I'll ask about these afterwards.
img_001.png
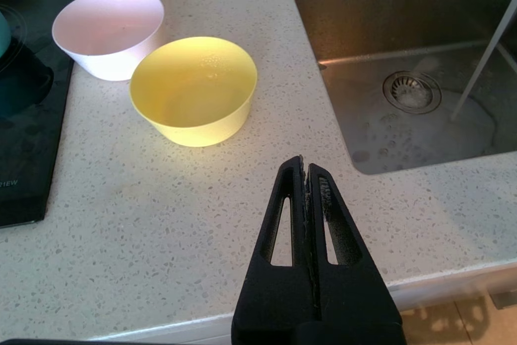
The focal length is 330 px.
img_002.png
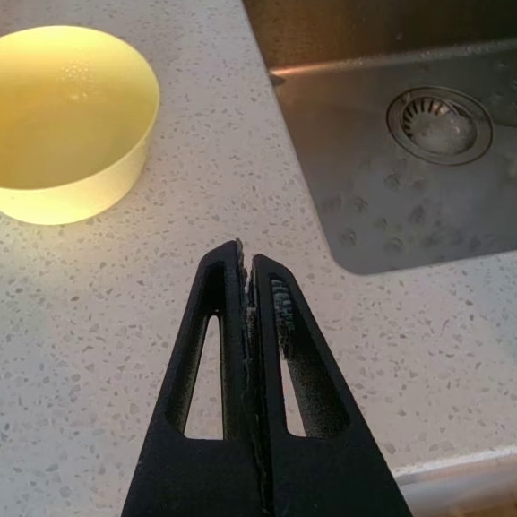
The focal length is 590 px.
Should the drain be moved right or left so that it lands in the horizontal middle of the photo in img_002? Left
